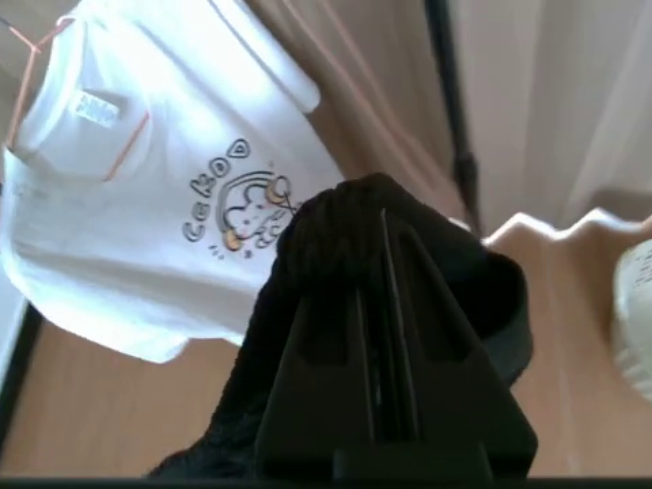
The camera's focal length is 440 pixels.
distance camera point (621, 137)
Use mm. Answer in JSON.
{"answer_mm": 897}
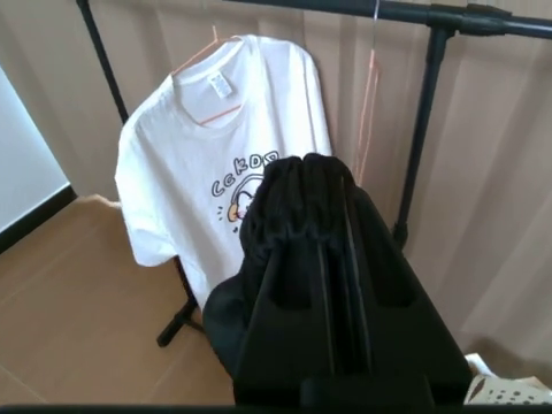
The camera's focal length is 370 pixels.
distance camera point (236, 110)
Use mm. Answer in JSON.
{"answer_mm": 756}
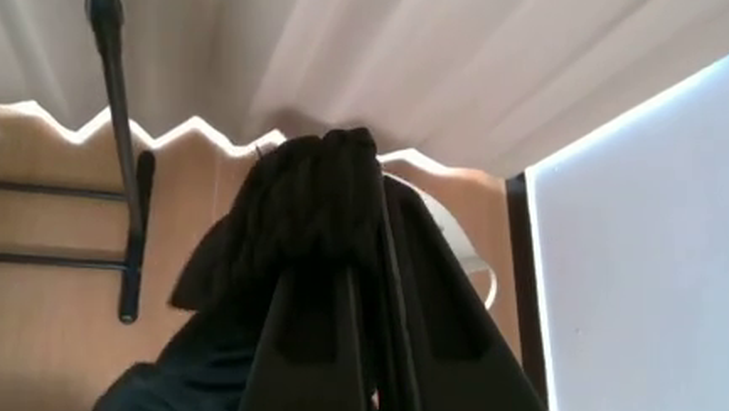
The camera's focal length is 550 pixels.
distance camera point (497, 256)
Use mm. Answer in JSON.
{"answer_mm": 1590}
